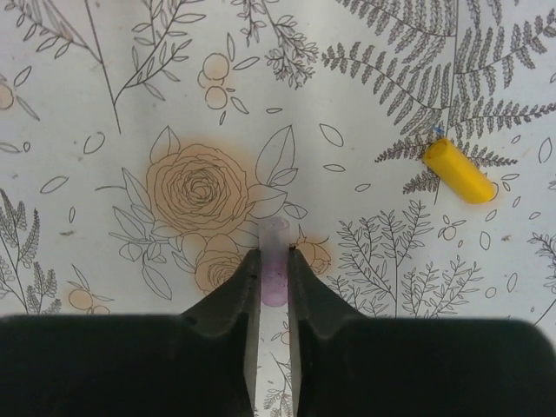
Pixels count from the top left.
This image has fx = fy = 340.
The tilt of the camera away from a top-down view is 23°.
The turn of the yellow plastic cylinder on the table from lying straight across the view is 40°.
